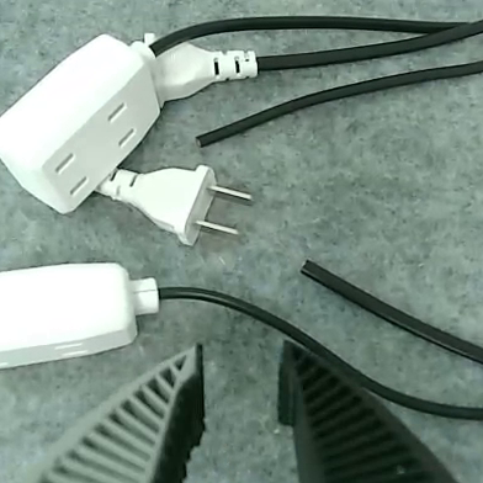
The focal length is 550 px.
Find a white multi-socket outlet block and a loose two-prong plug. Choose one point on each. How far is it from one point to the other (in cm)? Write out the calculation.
White multi-socket outlet block: at (73, 125), depth ≈ 16.0 cm
Loose two-prong plug: at (178, 201), depth ≈ 17.5 cm
Difference in the image plane ≈ 3.4 cm
Depth difference = 17.5 − 16.0 = 1.5 cm
Straight-line distance = √(difference in the image plane² + depth difference²) = √(3.4² + 1.5²) = 3.7 cm
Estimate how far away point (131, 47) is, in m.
0.17
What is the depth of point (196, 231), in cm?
18.4
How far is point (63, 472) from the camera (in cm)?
8.8
